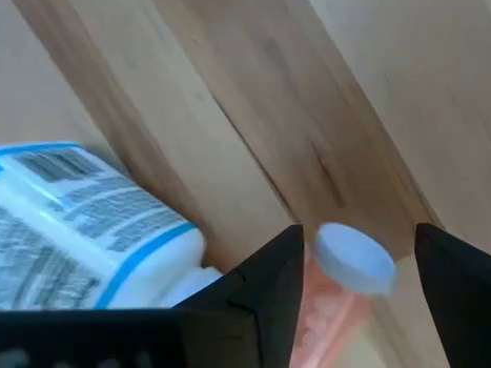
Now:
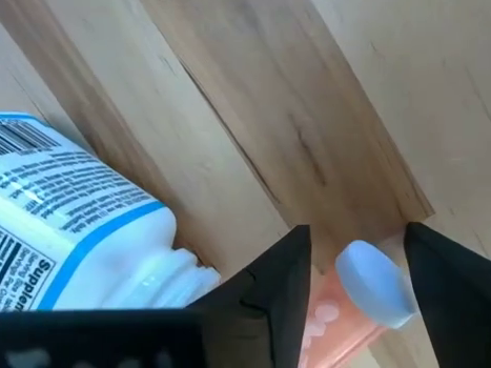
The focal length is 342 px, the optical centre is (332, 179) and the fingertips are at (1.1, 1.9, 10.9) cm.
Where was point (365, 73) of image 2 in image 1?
[380, 102]
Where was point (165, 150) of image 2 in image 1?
[192, 171]
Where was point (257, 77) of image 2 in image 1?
[280, 107]
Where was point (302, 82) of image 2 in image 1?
[321, 111]
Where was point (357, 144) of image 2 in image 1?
[372, 166]
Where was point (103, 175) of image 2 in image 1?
[141, 198]
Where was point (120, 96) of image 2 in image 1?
[155, 124]
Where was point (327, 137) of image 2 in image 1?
[344, 160]
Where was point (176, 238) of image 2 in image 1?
[205, 256]
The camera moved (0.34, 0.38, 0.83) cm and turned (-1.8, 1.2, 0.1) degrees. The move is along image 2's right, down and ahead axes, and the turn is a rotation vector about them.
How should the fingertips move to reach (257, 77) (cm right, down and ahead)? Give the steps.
Match in image 1: (280, 107)
Lens distortion: small
Without the rotation = (280, 107) rotated by (1.8, -1.2, -0.1) degrees = (272, 96)
Disparity in y = 96 - 77 = 19 px
Pixels from centre = 96 - 179 = -83 px
Depth = (focal length * move down - pixels from centre * move ahead) / disparity = (342 * 0.38 - (-83) * 0.83) / 19 = (129.96 - (-68.89)) / 19 = 198.85 / 19 = 10.5 cm
Right of the camera = (x - centre x) * depth / focal length = (257 - 332) * 10.5 / 342 = -2.3 cm
Down from the camera = (y - centre y) * depth / focal length = (77 - 179) * 10.5 / 342 = -3.1 cm
From the fingertips = (right, down, depth) - fingertips = (-2.3, -3.1, 10.5) - (1.1, 1.9, 10.9) = (-3.4, -5.0, -0.4) cm
If I closed now, would that point be between the fingertips? no
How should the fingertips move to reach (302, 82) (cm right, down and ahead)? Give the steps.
Match in image 1: (321, 111)
Lens distortion: small
Without the rotation = (321, 111) rotated by (1.8, -1.2, -0.1) degrees = (314, 100)
Disparity in y = 100 - 82 = 18 px
Pixels from centre = 100 - 179 = -79 px
Depth = (focal length * move down - pixels from centre * move ahead) / disparity = (342 * 0.38 - (-79) * 0.83) / 18 = (129.96 - (-65.57)) / 18 = 195.53 / 18 = 10.9 cm
Right of the camera = (x - centre x) * depth / focal length = (302 - 332) * 10.9 / 342 = -1.0 cm
Down from the camera = (y - centre y) * depth / focal length = (82 - 179) * 10.9 / 342 = -3.1 cm
From the fingertips = (right, down, depth) - fingertips = (-1.0, -3.1, 10.9) - (1.1, 1.9, 10.9) = (-2.1, -5.0, 0.0) cm
If I closed now, would that point be between the fingertips? no
